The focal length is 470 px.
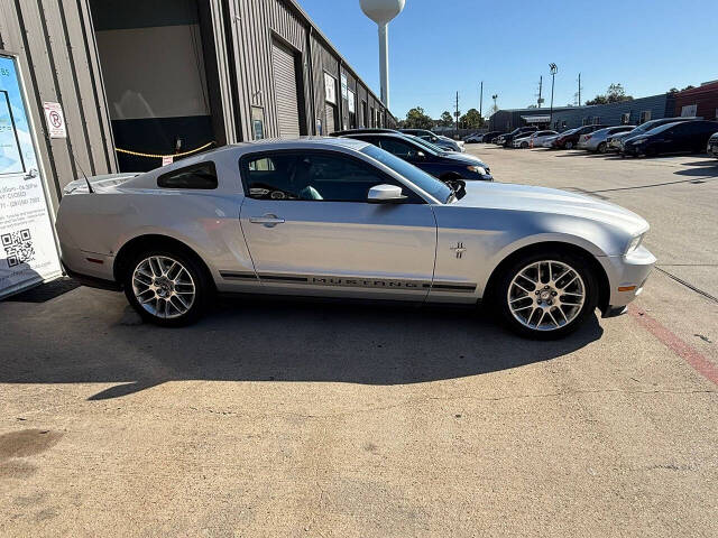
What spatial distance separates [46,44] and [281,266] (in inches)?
165

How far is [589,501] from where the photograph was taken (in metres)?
2.11

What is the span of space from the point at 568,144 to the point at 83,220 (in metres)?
34.4

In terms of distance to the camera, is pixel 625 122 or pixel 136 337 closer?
pixel 136 337

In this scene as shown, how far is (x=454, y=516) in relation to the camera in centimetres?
204

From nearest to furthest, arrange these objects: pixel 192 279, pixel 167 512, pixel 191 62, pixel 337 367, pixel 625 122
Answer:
1. pixel 167 512
2. pixel 337 367
3. pixel 192 279
4. pixel 191 62
5. pixel 625 122

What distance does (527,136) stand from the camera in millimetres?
41375

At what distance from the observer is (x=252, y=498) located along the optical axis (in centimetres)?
217

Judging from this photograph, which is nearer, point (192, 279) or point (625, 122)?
point (192, 279)

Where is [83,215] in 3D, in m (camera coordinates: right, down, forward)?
(-2.40, -0.46, 4.07)

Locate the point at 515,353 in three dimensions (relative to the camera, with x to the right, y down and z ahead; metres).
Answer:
(1.16, 0.63, 3.47)

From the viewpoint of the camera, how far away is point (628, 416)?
2.71 meters

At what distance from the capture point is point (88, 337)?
12.9ft

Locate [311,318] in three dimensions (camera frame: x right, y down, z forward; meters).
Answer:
(-0.43, 0.45, 4.20)

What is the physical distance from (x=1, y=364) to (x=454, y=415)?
3344 millimetres

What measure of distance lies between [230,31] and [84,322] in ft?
22.2

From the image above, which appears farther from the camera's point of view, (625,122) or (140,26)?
(625,122)

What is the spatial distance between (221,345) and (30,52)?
4.15m

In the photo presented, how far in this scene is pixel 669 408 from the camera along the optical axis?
2.76 meters

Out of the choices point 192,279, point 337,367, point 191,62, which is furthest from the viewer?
point 191,62

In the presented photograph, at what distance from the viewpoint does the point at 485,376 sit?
3189 millimetres

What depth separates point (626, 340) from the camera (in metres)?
3.63

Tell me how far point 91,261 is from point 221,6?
666cm
